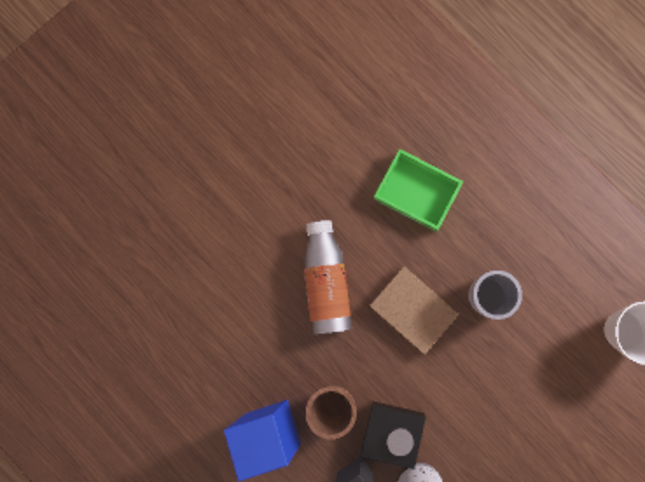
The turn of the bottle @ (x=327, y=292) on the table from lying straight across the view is 83°.
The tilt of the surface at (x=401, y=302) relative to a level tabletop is 0°.
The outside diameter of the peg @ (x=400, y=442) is 1 inch.
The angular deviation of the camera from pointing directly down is 7°.
